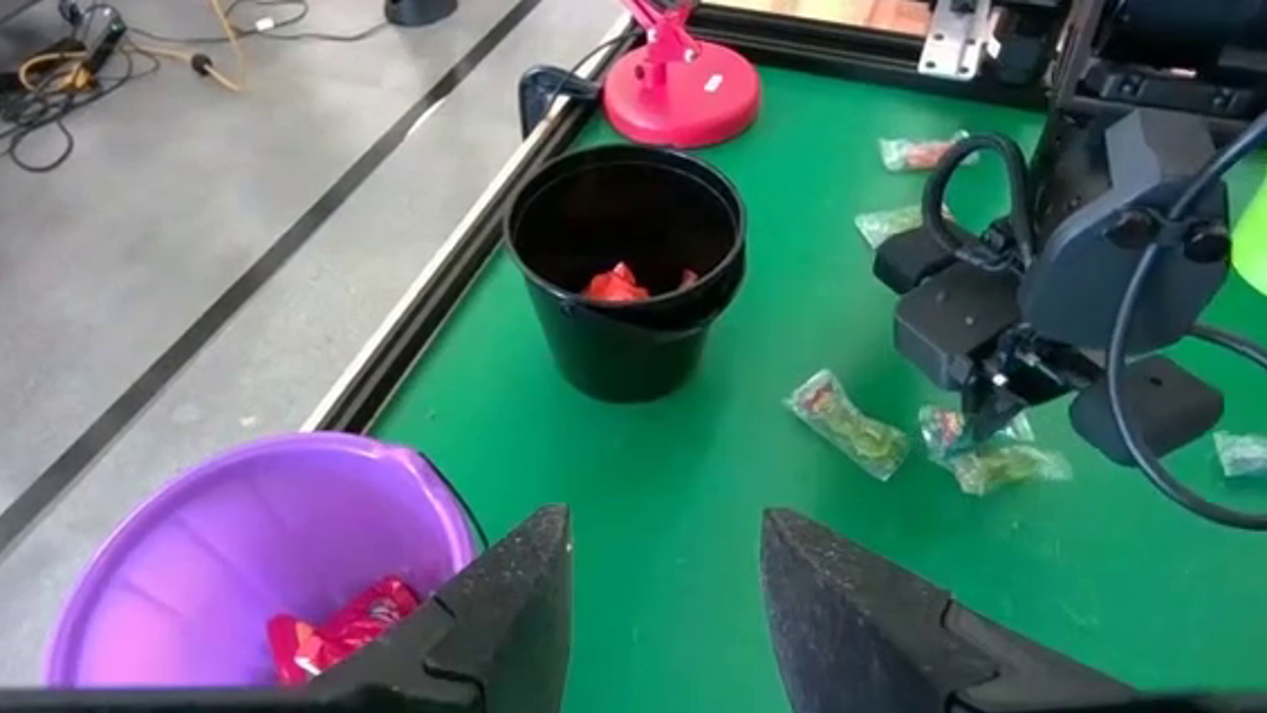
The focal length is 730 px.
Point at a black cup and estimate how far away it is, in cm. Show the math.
Pixel: (633, 205)
Opposite edges: (594, 149), (686, 375)
Apparent size = √((686 - 594)² + (375 - 149)²) = 244 px
Real size ≈ 16.1 cm
Depth = focal length × real size / apparent size = 730 × 16.1 / 244 = 48.2 cm
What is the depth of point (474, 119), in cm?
217.0
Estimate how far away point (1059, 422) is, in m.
0.468
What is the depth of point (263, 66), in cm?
242.5
